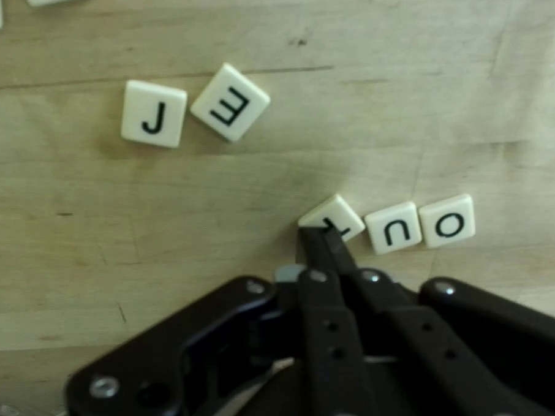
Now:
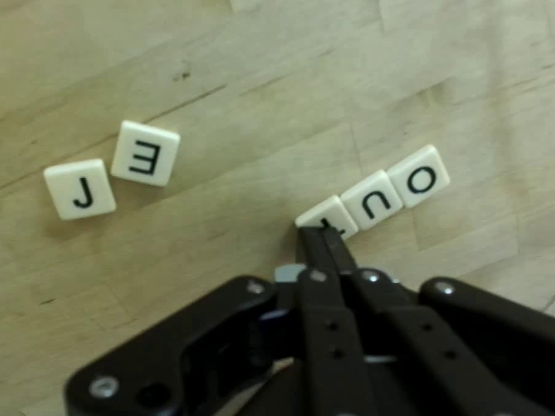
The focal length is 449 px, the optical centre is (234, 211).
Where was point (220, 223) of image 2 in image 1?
[264, 198]
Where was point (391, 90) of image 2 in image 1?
[471, 131]
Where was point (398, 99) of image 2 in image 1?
[473, 142]
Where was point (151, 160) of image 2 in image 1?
[235, 111]
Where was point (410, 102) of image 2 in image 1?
[481, 149]
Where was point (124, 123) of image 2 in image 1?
[225, 65]
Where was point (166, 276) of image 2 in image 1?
[190, 230]
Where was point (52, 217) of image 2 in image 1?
[112, 131]
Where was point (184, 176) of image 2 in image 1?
[253, 140]
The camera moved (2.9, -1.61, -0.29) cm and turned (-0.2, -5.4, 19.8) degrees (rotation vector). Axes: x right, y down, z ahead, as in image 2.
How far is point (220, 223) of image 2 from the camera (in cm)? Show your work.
Match in image 1: (264, 198)
Lens distortion: small
Without the rotation = (264, 198) rotated by (0.2, 5.4, -19.8) degrees = (300, 180)
Shift in x = 300 − 220 = 80 px
Pixels from centre = 300 − 234 = 66 px
Depth = (focal length × move right − pixels from centre × move ahead) / shift = (449 × 2.9 − 66 × (-0.29)) / 80 = (1302.1 − (-19.14)) / 80 = 1321.24 / 80 = 16.5 cm
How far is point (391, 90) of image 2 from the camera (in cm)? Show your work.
Match in image 1: (471, 131)
Lens distortion: small
Without the rotation = (471, 131) rotated by (0.2, 5.4, -19.8) degrees = (483, 38)
Shift in x = 483 − 391 = 92 px
Pixels from centre = 483 − 234 = 249 px
Depth = (focal length × move right − pixels from centre × move ahead) / shift = (449 × 2.9 − 249 × (-0.29)) / 92 = (1302.1 − (-72.21)) / 92 = 1374.31 / 92 = 14.9 cm
